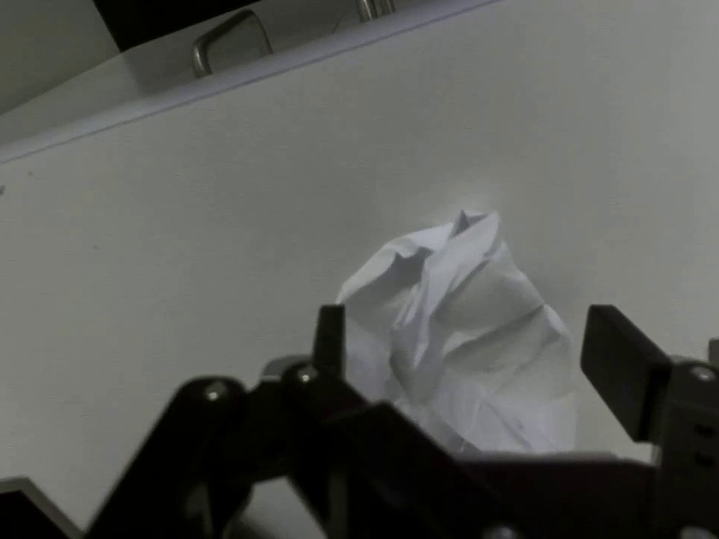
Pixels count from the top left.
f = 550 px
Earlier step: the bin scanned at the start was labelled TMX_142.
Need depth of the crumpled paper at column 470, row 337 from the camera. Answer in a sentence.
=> Its depth is about 17.4 centimetres.
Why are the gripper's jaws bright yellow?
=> The gripper's jaws aren't yellow; they are black.
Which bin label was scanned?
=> TMX_142
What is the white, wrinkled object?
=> It is a crumpled piece of paper.
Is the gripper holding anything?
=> The gripper's jaws are open around a crumpled piece of paper, but they don't appear to be gripping it.
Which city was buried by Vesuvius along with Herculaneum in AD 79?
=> Pompeii
